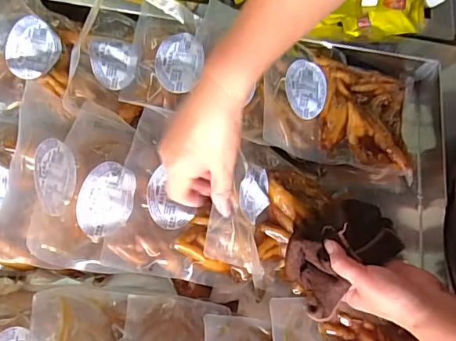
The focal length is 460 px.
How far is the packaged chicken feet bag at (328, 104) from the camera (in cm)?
59.6
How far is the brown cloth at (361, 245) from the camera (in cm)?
51.0
